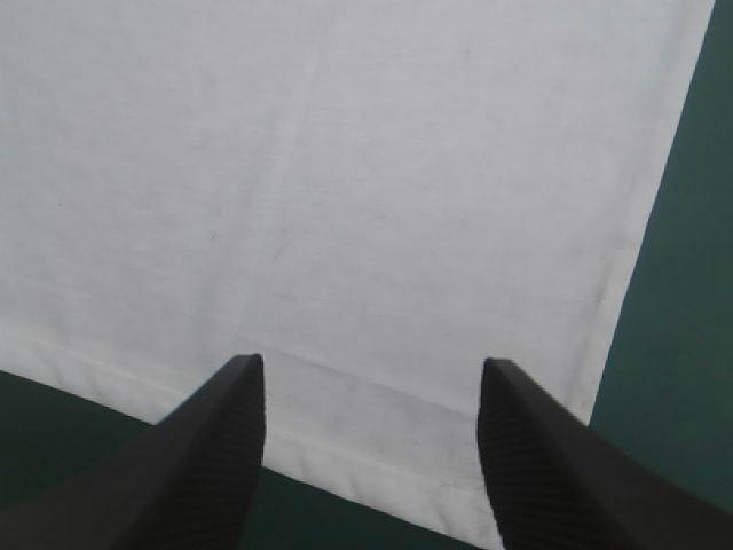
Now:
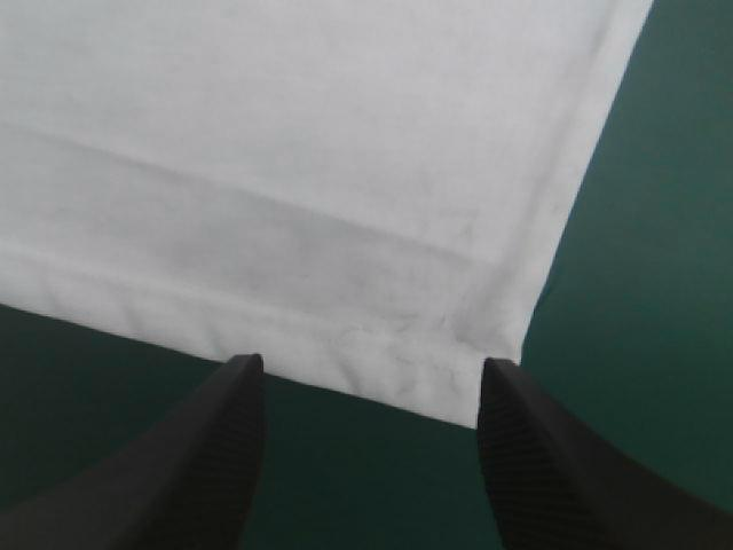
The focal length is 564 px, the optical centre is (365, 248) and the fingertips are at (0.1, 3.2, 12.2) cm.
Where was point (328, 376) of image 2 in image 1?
[428, 519]
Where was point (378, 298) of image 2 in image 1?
[463, 463]
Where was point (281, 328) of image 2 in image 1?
[397, 481]
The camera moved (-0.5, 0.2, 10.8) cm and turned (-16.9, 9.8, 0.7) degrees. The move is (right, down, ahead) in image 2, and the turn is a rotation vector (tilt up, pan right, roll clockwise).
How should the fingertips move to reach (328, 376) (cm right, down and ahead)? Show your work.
Match in image 1: (428, 519)
Lens distortion: too large to triangulate
Depth by eye ≈ 17.8 cm
Right of the camera = (x − centre x) × depth ÷ focal length = (328 − 365) × 17.8 ÷ 564 = -1.2 cm
Down from the camera = (y − centre y) × depth ÷ focal length = (376 − 248) × 17.8 ÷ 564 = 4.0 cm
Offset = (right, down, depth) − fingertips = (-1.2, 4.0, 17.8) − (0.1, 3.2, 12.2) = (-1.3, 0.8, 5.6) cm
Would closing now pinch that exact spot? no
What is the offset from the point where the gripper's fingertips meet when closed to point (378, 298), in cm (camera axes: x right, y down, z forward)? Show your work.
Match in image 1: (463, 463)
Lens distortion: small
With the camera's turn undone = (463, 463) rotated by (16.9, -9.8, -0.7) degrees = (363, 285)
Shift in x = 363 − 378 = -15 px
Pixels from centre = 363 − 365 = -2 px
Depth = (focal length × move right − pixels from centre × move ahead) ÷ shift = (564 × (-0.5) − (-2) × 10.8) ÷ (-15) = (-282 − (-21.6)) ÷ (-15) = -260.4 ÷ (-15) = 17.4 cm
Right of the camera = (x − centre x) × depth ÷ focal length = (378 − 365) × 17.4 ÷ 564 = 0.4 cm
Down from the camera = (y − centre y) × depth ÷ focal length = (298 − 248) × 17.4 ÷ 564 = 1.5 cm
Offset = (right, down, depth) − fingertips = (0.4, 1.5, 17.4) − (0.1, 3.2, 12.2) = (0.3, -1.7, 5.2) cm
Would closing now pinch that exact spot? no
